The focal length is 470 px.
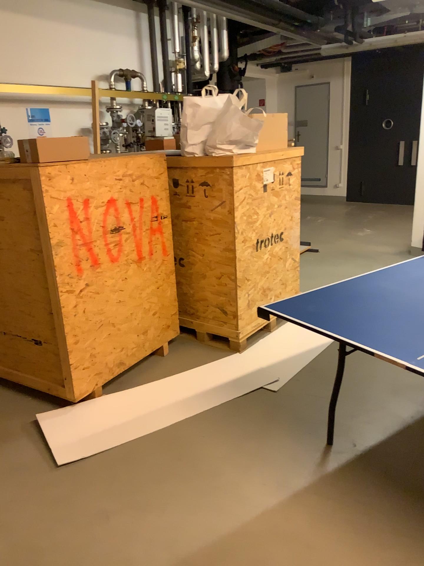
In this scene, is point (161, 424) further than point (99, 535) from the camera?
Yes

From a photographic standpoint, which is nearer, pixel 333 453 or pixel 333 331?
pixel 333 331

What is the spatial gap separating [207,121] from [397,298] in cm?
170

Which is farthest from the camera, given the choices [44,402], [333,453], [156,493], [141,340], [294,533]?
[141,340]

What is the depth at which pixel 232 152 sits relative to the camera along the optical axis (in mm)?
3041

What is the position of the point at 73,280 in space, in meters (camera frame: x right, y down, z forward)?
(-0.75, 0.02, 2.56)

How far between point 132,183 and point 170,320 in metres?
1.04

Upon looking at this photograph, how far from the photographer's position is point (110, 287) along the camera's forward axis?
2.81 m

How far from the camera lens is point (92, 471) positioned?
224 centimetres

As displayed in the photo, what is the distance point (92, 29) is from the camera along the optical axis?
4.66 meters

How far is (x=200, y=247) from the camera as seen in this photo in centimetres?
335

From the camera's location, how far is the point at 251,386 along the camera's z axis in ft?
9.59

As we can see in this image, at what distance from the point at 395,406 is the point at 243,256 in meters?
1.36

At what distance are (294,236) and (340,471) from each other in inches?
81.8

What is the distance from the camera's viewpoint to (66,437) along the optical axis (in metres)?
2.46

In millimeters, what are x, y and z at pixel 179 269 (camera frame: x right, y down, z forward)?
(-245, -54, 3574)

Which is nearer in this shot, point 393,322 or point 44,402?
point 393,322

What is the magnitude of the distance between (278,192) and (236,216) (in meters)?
0.52

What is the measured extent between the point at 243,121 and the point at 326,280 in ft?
7.68

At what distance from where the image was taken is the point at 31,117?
4102mm

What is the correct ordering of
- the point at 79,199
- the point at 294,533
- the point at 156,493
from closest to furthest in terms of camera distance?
the point at 294,533
the point at 156,493
the point at 79,199

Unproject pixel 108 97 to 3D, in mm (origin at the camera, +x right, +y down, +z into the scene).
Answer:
(-1034, -1802, 4715)

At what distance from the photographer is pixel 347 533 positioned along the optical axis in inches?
72.1
